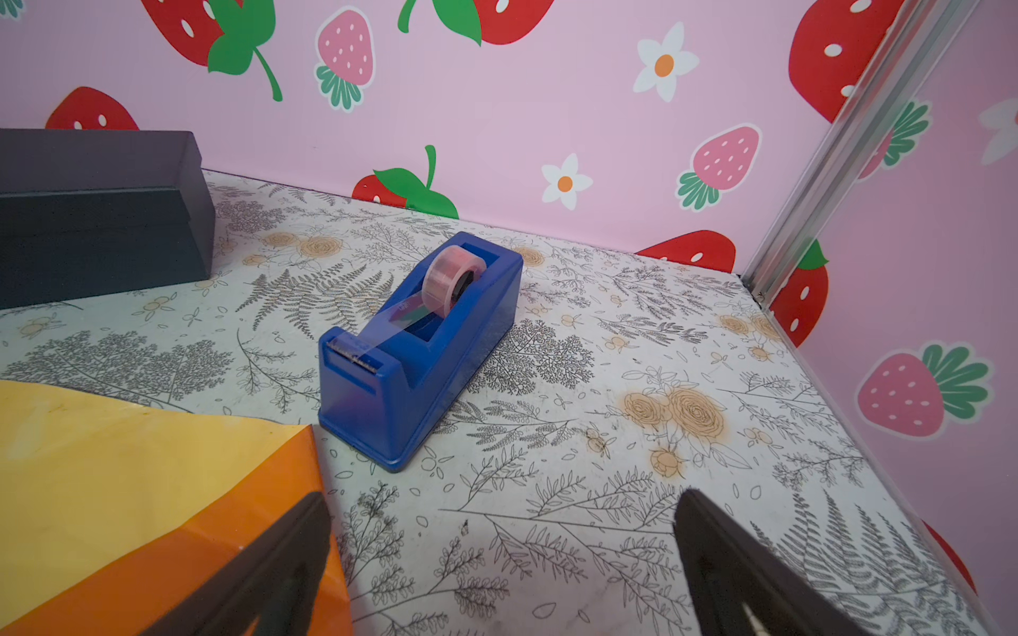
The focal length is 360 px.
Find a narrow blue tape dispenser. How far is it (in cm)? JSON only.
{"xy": [397, 372], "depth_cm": 17.2}
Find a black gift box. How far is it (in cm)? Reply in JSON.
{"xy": [107, 213], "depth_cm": 24.5}
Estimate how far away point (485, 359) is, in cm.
27.0
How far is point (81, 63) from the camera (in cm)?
44.7
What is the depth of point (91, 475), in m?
0.180
